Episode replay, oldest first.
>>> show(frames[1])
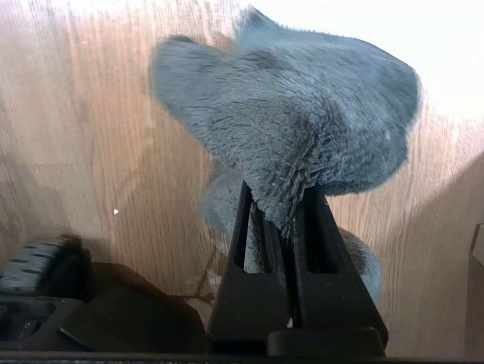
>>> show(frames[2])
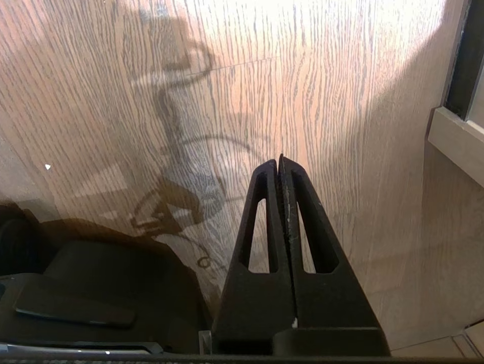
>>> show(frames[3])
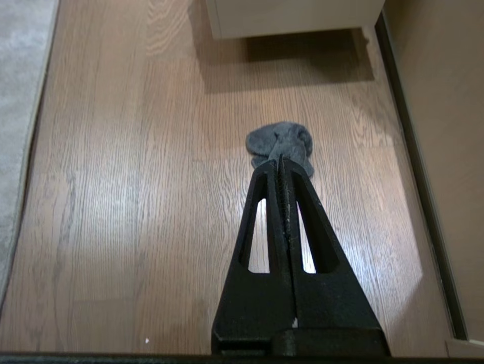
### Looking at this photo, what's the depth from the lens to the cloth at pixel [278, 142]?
Depth: 68.9 cm.

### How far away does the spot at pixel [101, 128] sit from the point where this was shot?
Approximately 80.5 cm.

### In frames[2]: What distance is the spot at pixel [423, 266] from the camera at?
73.2 cm, roughly.

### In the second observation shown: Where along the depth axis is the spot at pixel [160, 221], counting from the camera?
Its depth is about 54.7 cm.

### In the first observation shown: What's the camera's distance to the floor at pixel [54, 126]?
I'd estimate 48.0 cm.

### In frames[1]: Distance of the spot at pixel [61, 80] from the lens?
Close to 45.6 cm.

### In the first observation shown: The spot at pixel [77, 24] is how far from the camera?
Close to 43.0 cm.

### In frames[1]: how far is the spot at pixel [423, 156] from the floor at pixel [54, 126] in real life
About 54.8 cm.

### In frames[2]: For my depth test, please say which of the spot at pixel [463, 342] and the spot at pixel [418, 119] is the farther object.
The spot at pixel [463, 342] lies farther out.

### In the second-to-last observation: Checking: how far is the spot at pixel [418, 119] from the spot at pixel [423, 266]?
roughly 39.4 cm

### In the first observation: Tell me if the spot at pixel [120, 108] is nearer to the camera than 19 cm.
No

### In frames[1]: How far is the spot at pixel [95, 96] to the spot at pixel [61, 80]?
~4.9 cm

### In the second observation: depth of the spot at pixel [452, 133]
Estimated at 46.6 cm.

